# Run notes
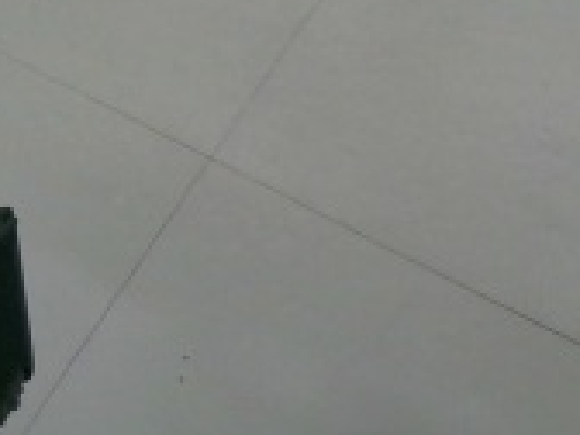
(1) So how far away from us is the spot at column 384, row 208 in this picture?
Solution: approximately 187 mm
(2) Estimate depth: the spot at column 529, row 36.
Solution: approximately 201 mm
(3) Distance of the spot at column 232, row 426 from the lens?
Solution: approximately 171 mm
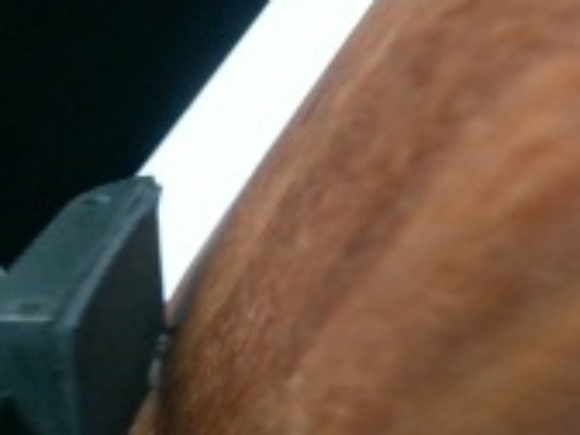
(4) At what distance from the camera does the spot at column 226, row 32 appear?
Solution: approximately 1297 mm
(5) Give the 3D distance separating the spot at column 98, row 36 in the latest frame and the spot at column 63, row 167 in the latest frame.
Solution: approximately 219 mm
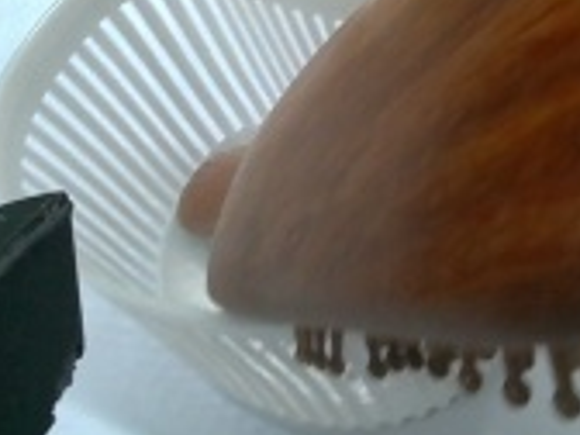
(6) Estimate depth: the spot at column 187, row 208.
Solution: approximately 251 mm
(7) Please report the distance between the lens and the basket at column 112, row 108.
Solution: approximately 223 mm
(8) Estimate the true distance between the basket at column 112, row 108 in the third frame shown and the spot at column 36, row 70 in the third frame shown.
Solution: approximately 27 mm
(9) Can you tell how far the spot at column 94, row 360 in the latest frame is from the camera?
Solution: approximately 259 mm
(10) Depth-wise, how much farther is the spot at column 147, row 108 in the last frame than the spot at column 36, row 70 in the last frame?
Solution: approximately 31 mm
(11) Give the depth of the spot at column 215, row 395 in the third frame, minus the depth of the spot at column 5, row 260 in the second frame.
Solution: -988 mm
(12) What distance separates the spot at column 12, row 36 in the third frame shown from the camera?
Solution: approximately 364 mm
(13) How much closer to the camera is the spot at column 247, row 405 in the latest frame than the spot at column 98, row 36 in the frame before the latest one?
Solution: 949 mm
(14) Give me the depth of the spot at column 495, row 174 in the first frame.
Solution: approximately 187 mm
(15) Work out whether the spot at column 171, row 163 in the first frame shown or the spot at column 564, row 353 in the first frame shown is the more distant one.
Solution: the spot at column 171, row 163 in the first frame shown
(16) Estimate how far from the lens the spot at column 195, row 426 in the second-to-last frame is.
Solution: approximately 108 mm
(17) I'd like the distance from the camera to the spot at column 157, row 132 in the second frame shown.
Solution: approximately 1297 mm
